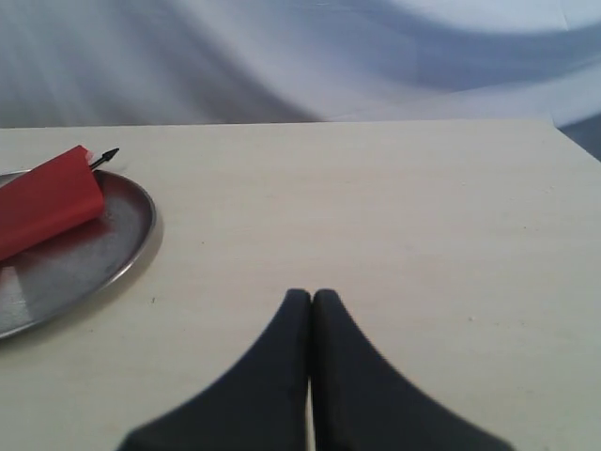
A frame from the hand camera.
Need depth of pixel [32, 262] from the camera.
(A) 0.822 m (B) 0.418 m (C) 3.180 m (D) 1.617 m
(B) 0.418 m

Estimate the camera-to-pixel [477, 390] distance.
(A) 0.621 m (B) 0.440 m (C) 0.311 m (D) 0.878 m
(C) 0.311 m

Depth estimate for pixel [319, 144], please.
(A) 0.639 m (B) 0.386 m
(A) 0.639 m

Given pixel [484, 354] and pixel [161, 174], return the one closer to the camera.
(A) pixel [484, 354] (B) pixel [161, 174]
(A) pixel [484, 354]

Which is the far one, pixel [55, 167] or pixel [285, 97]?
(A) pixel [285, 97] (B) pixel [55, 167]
(A) pixel [285, 97]

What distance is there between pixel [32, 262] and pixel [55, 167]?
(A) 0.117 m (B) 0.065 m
(A) 0.117 m

